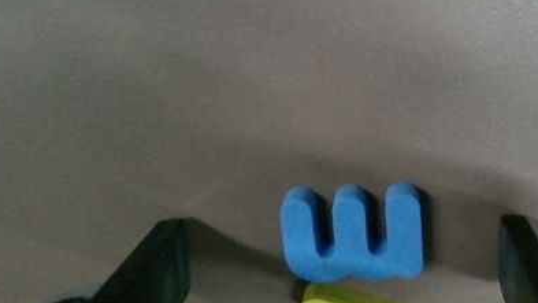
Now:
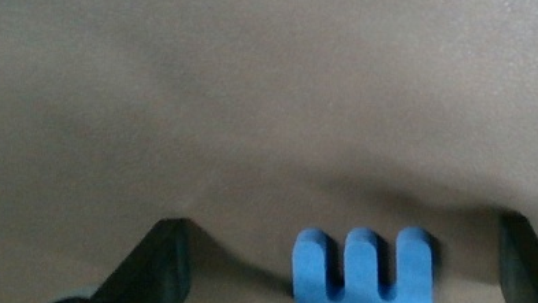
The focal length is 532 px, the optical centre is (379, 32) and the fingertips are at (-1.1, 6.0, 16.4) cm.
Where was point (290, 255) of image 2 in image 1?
[280, 218]
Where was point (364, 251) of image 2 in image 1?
[352, 208]
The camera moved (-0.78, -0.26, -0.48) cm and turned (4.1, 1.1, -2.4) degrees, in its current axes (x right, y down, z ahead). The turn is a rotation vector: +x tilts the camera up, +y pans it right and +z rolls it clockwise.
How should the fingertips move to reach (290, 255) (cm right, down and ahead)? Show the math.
In image 1: (280, 218)
Lens distortion: small
With the camera's turn undone = (280, 218) rotated by (-4.1, -1.1, 2.4) degrees = (258, 258)
Parallax in x = 258 - 290 = -32 px
Pixels from centre = 258 - 379 = -121 px
Depth = (focal length × move right - pixels from centre × move ahead) / parallax = (532 × (-0.78) - (-121) × (-0.48)) / (-32) = (-414.96 - 58.08) / (-32) = -473.04 / (-32) = 14.8 cm
Right of the camera = (x - centre x) × depth / focal length = (290 - 379) × 14.8 / 532 = -2.5 cm
Down from the camera = (y - centre y) × depth / focal length = (255 - 32) × 14.8 / 532 = 6.2 cm
Offset = (right, down, depth) - fingertips = (-2.5, 6.2, 14.8) - (-1.1, 6.0, 16.4) = (-1.4, 0.2, -1.6) cm
If I closed now, would that point be between the fingertips? yes
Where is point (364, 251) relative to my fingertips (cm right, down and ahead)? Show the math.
In image 1: (352, 208)
Lens distortion: small
With the camera's turn undone = (352, 208) rotated by (-4.1, -1.1, 2.4) degrees = (333, 250)
Parallax in x = 333 - 364 = -31 px
Pixels from centre = 333 - 379 = -46 px
Depth = (focal length × move right - pixels from centre × move ahead) / parallax = (532 × (-0.78) - (-46) × (-0.48)) / (-31) = (-414.96 - 22.08) / (-31) = -437.04 / (-31) = 14.1 cm
Right of the camera = (x - centre x) × depth / focal length = (364 - 379) × 14.1 / 532 = -0.4 cm
Down from the camera = (y - centre y) × depth / focal length = (251 - 32) × 14.1 / 532 = 5.8 cm
Offset = (right, down, depth) - fingertips = (-0.4, 5.8, 14.1) - (-1.1, 6.0, 16.4) = (0.7, -0.2, -2.3) cm
If I closed now, would that point be between the fingertips? yes
